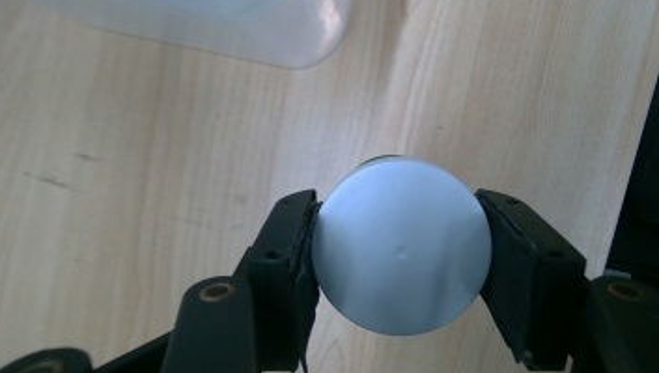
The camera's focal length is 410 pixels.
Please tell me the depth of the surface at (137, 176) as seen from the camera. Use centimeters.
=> Depth: 24.4 cm.
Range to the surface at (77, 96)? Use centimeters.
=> The depth is 24.9 cm.
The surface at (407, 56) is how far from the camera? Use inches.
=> 8.3 in, roughly.
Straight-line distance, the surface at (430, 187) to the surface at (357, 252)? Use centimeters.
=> Close to 2.1 cm.
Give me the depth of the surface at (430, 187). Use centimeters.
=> That's 8.5 cm.
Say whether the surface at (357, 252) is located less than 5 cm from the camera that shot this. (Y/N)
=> N
